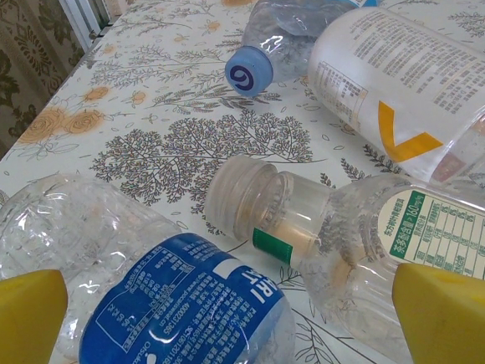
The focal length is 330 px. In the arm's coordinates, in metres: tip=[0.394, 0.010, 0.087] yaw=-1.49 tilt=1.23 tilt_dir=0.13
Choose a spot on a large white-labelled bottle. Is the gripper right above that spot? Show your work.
Large white-labelled bottle: at (401, 88)
Going straight down, the gripper lands at: (230, 294)
Error right in the picture ~ 0.087 m
Error up in the picture ~ 0.096 m
Picture right, in the arm's axes = (cos(yaw), sin(yaw)) = (cos(-1.49), sin(-1.49)) = (0.081, -0.997)
Picture up, in the arm's axes = (-sin(yaw), cos(yaw)) = (0.997, 0.081)
Move = error right * picture right + error up * picture up = 0.087 * (0.081, -0.997) + 0.096 * (0.997, 0.081) = (0.103, -0.079) m
Target = tip + move = (0.394, 0.010) + (0.103, -0.079) = (0.497, -0.069) m
Distance to move = sqrt(0.103**2 + (-0.079)**2) = 0.130 m
Lined up (within 0.02 m)? 0.130 >= 0.02, so no
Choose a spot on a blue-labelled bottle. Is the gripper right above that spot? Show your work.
Blue-labelled bottle: at (193, 305)
Going straight down, the gripper lands at: (230, 294)
Error right in the picture ~ -0.011 m
Error up in the picture ~ -0.003 m
Picture right, in the arm's axes = (cos(yaw), sin(yaw)) = (cos(-1.49), sin(-1.49)) = (0.081, -0.997)
Picture up, in the arm's axes = (-sin(yaw), cos(yaw)) = (0.997, 0.081)
Move = error right * picture right + error up * picture up = -0.011 * (0.081, -0.997) + (-0.003) * (0.997, 0.081) = (-0.004, 0.011) m
Target = tip + move = (0.394, 0.010) + (-0.004, 0.011) = (0.390, 0.021) m
Distance to move = sqrt((-0.004)**2 + 0.011**2) = 0.012 m
Lined up (within 0.02 m)? 0.012 < 0.02, so yes
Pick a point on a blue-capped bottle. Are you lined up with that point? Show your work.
Blue-capped bottle: at (284, 42)
Going straight down, the gripper lands at: (230, 294)
Error right in the picture ~ 0.042 m
Error up in the picture ~ 0.178 m
Picture right, in the arm's axes = (cos(yaw), sin(yaw)) = (cos(-1.49), sin(-1.49)) = (0.081, -0.997)
Picture up, in the arm's axes = (-sin(yaw), cos(yaw)) = (0.997, 0.081)
Move = error right * picture right + error up * picture up = 0.042 * (0.081, -0.997) + 0.178 * (0.997, 0.081) = (0.181, -0.027) m
Target = tip + move = (0.394, 0.010) + (0.181, -0.027) = (0.575, -0.017) m
Distance to move = sqrt(0.181**2 + (-0.027)**2) = 0.183 m
Lined up (within 0.02 m)? 0.183 >= 0.02, so no
